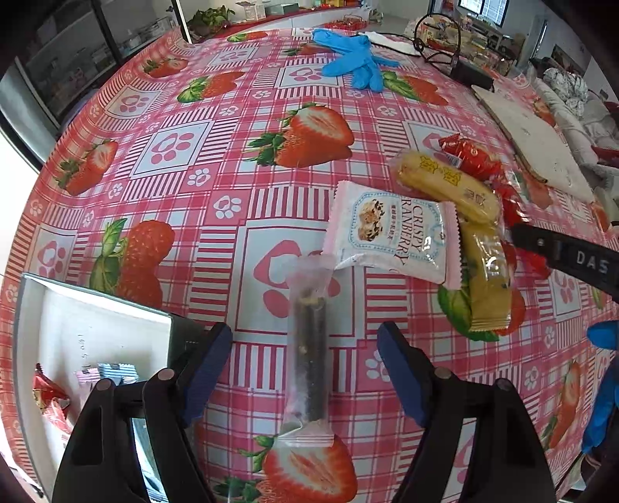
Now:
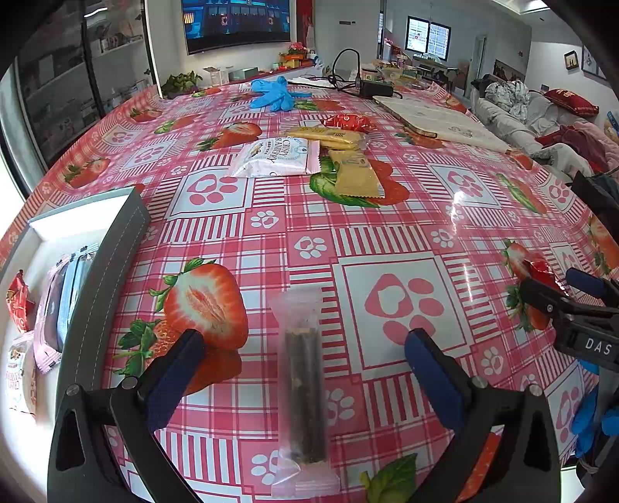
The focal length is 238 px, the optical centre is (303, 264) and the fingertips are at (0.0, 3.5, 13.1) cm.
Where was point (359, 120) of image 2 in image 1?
[491, 162]
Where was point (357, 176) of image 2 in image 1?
[500, 304]
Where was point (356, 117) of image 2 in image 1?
[486, 152]
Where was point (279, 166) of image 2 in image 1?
[411, 271]
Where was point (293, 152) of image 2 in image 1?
[429, 240]
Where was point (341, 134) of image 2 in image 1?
[481, 199]
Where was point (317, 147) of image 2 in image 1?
[455, 227]
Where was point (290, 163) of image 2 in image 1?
[427, 268]
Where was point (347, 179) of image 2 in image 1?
[490, 309]
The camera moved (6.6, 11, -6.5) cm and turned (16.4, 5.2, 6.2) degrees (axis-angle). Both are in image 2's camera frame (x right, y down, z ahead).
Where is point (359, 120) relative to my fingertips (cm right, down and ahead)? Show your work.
Same point in image 1: (491, 162)
Lens distortion: noticeable, but triangulation still works here
With the camera's turn undone = (491, 162) rotated by (-16.4, -5.2, -6.2) degrees = (438, 224)
Disparity in y = 224 - 120 = 104 px
Pixels from centre = 224 - 264 = -40 px
Depth = (focal length · move down - pixels from centre · move ahead) / disparity = (238 · 11 - (-40) · (-6.5)) / 104 = (2618 - 260) / 104 = 2358 / 104 = 22.7 cm
Right of the camera ≈ 6.3 cm
Down from the camera ≈ -16.2 cm
Offset = (right, down, depth) - fingertips = (6.3, -16.2, 22.7) - (0.0, 3.5, 13.1) = (6.3, -19.7, 9.6) cm
Between the fingers? no
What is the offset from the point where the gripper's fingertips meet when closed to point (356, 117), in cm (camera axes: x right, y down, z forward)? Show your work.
Same point in image 1: (486, 152)
Lens distortion: noticeable, but triangulation still works here
With the camera's turn undone = (486, 152) rotated by (-16.4, -5.2, -6.2) degrees = (432, 216)
Disparity in y = 216 - 117 = 99 px
Pixels from centre = 216 - 264 = -48 px
Depth = (focal length · move down - pixels from centre · move ahead) / disparity = (238 · 11 - (-48) · (-6.5)) / 99 = (2618 - 312) / 99 = 2306 / 99 = 23.3 cm
Right of the camera ≈ 6.1 cm
Down from the camera ≈ -17.1 cm
Offset = (right, down, depth) - fingertips = (6.1, -17.1, 23.3) - (0.0, 3.5, 13.1) = (6.1, -20.6, 10.2) cm
Between the fingers? no
